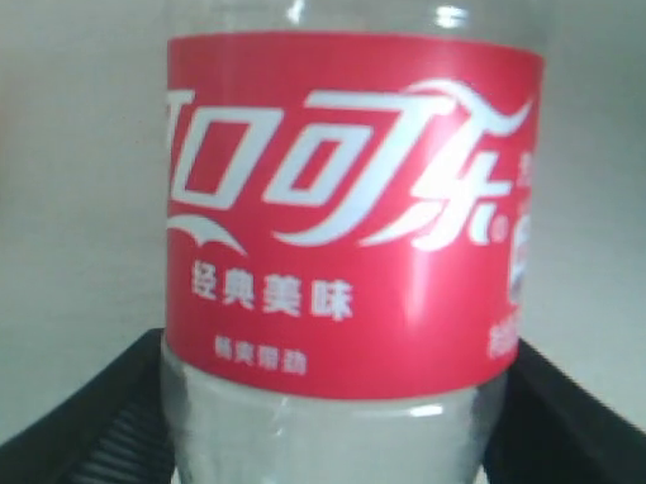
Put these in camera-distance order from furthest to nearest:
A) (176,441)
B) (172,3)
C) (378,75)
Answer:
1. (172,3)
2. (176,441)
3. (378,75)

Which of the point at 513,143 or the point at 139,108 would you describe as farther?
the point at 139,108

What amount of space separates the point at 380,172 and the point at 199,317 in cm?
3.2

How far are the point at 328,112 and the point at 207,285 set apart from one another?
0.028m

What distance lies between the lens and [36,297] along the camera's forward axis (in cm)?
15.8

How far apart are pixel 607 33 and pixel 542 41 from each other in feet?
0.052

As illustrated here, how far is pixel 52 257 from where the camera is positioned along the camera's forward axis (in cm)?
15.6

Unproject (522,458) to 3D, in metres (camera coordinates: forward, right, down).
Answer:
(0.099, 0.031, 0.033)

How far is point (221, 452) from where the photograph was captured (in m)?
0.089

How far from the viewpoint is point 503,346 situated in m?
0.094

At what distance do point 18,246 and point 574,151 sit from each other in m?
0.138

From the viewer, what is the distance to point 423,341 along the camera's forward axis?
0.080m

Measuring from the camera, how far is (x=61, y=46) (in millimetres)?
144

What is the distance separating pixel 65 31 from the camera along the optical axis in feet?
0.471

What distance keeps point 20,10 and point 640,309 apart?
6.61 inches

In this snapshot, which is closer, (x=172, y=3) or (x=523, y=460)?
(x=523, y=460)

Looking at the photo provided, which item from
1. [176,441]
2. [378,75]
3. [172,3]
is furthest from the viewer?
[172,3]

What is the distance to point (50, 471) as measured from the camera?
2.81 inches

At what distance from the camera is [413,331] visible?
0.260 feet

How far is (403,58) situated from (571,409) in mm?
55

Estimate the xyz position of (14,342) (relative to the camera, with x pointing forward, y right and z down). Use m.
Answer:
(0.161, -0.077, 0.025)

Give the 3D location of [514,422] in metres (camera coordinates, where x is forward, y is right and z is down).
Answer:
(0.102, 0.031, 0.029)

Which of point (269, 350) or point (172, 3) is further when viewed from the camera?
point (172, 3)
